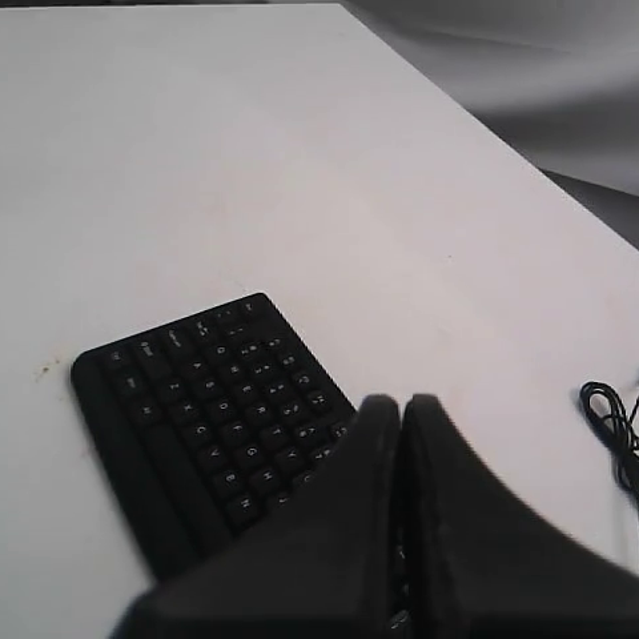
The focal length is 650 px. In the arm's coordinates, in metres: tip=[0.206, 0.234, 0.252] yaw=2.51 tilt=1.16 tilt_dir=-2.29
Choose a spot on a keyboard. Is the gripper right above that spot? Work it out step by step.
Keyboard: pixel (212, 412)
Spot straight below the gripper: below the image
Offset right in the image ≈ -0.059 m
Offset up in the image ≈ 0.181 m
Image right, in the arm's axes = (cos(yaw), sin(yaw)) = (cos(2.51), sin(2.51)) = (-0.807, 0.590)
Image up, in the arm's axes = (-sin(yaw), cos(yaw)) = (-0.590, -0.807)
Move = offset right * image right + offset up * image up = -0.059 * (-0.807, 0.590) + 0.181 * (-0.590, -0.807) = (-0.059, -0.181) m
New position = tip + move = (0.206, 0.234) + (-0.059, -0.181) = (0.147, 0.053) m
Length of the move = sqrt((-0.059)^2 + (-0.181)^2) = 0.190 m
Lined up (within 0.02 m)? 0.190 >= 0.02, so no
